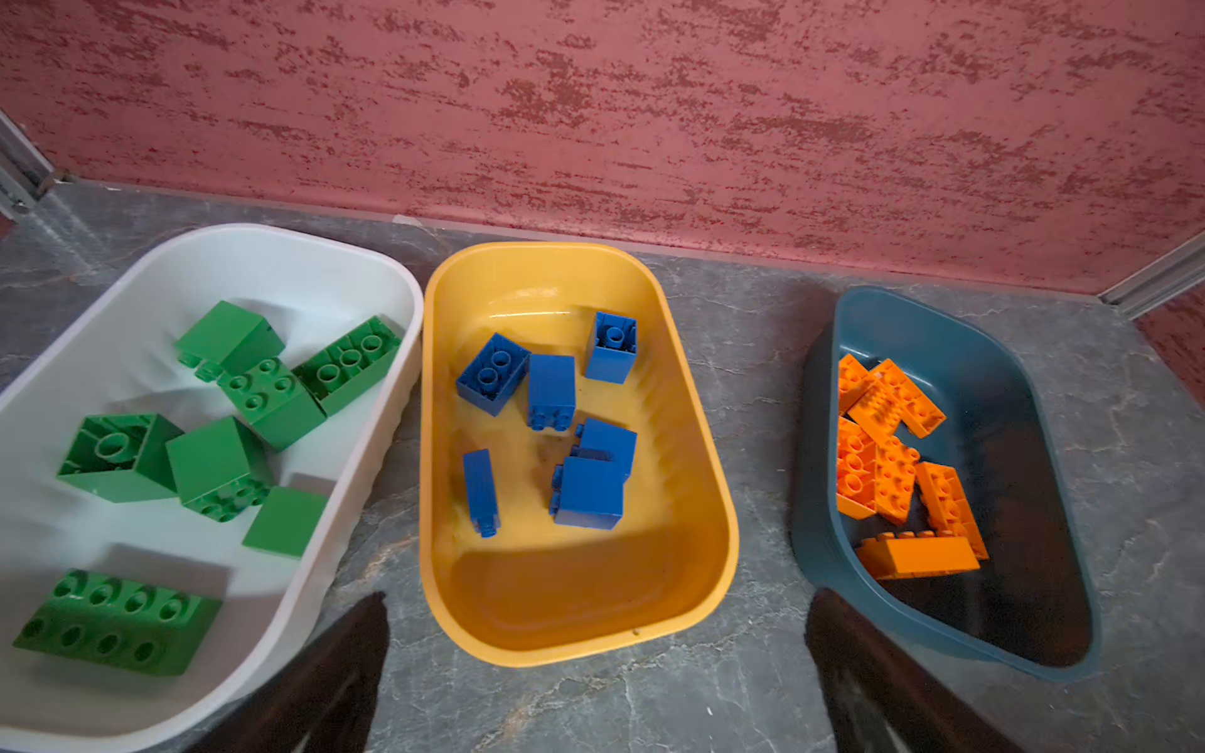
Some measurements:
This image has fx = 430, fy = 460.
1. If your gaze crosses the photo side to side and lands on the blue legos at (551, 391) later than the green legos at (218, 467), which edge is it heading toward, left or right?
a) right
b) left
a) right
2. Does a push to the right in the image carry the green legos at (218, 467) away from or toward the blue legos at (551, 391)?
a) away from
b) toward
b) toward
3. Would cropping away the left half of this picture keep the part of the teal tub at (814, 521) in view?
a) no
b) yes
b) yes
4. With 12 o'clock as straight ahead, which is closer to the direction of the teal tub at (814, 521) for a viewer at the camera looking where it looks: 3 o'clock or 9 o'clock?
a) 3 o'clock
b) 9 o'clock
a) 3 o'clock
